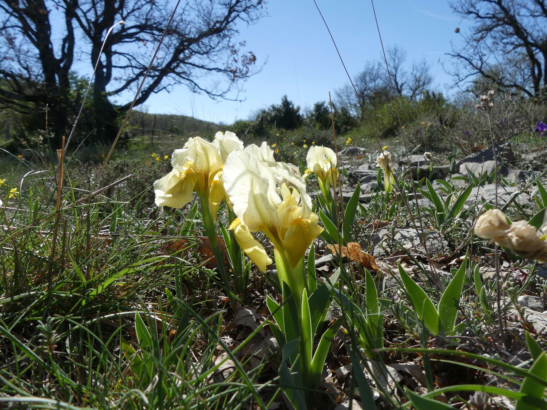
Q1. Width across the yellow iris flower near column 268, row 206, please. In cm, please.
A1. Something like 5.4 centimeters.

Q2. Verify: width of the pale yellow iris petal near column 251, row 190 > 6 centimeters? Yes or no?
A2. no

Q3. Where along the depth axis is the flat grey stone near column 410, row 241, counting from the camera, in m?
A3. Maybe 0.527 meters.

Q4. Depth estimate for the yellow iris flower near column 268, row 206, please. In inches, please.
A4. 9.8 inches or so.

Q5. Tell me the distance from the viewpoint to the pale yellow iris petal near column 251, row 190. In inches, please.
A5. Depth: 9.9 inches.

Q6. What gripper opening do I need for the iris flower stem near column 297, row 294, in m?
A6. Around 0.011 meters, I'd say.

